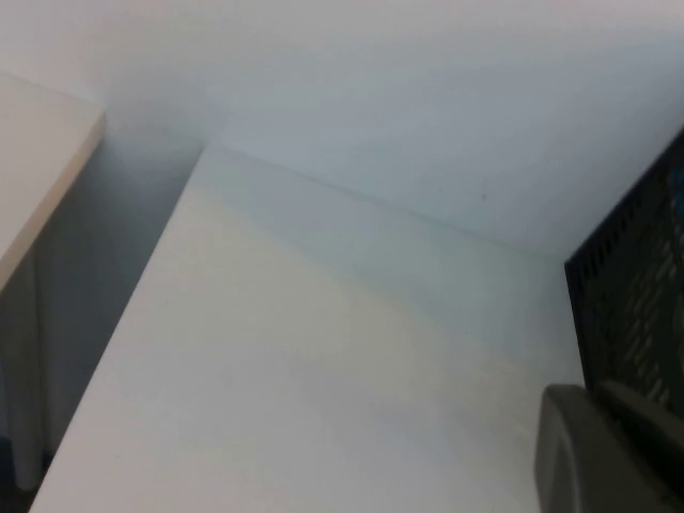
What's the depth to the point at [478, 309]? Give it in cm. Its depth is about 61.7 centimetres.
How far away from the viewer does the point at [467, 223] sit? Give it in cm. Estimated at 67.9 centimetres.
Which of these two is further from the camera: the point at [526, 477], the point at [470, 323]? My answer is the point at [470, 323].
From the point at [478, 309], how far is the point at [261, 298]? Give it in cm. About 21.2 centimetres, straight-line.
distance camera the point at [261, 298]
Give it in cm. Estimated at 54.3 centimetres.
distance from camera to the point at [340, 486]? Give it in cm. Estimated at 44.8 centimetres.
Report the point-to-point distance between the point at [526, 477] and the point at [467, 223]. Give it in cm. I get 27.3 centimetres.
